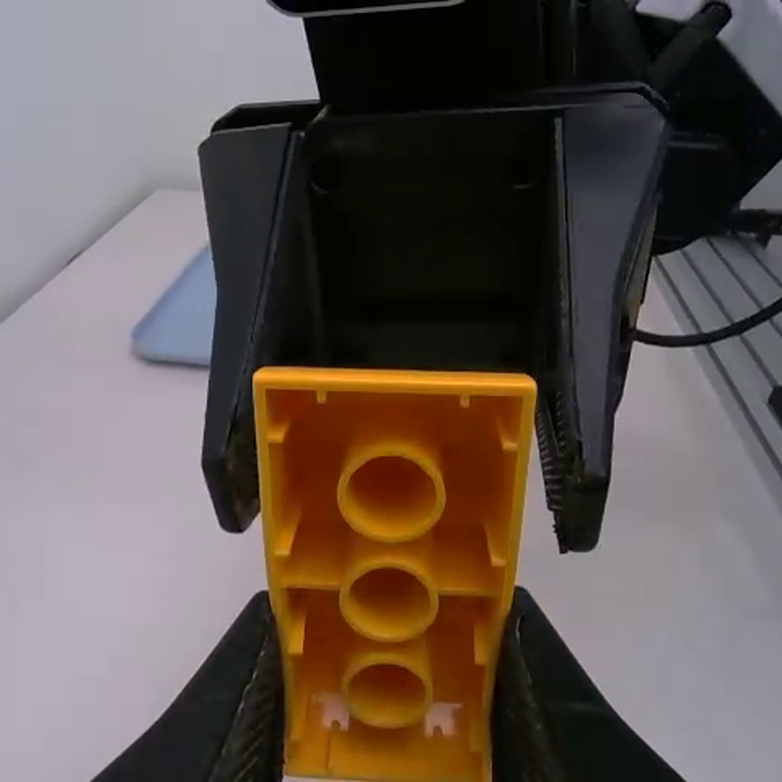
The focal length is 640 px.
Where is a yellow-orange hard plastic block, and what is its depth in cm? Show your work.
Pixel: (395, 471)
Edges: (268, 571), (514, 579)
Size in the image = √((514 - 268)² + (579 - 571)²) = 246 px
Actual size ≈ 3.1 cm
Depth = focal length × actual size / size in the image = 640 × 3.1 / 246 = 8.1 cm
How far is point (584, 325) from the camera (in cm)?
9.2
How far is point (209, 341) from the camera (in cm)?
58.2
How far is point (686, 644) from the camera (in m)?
0.359
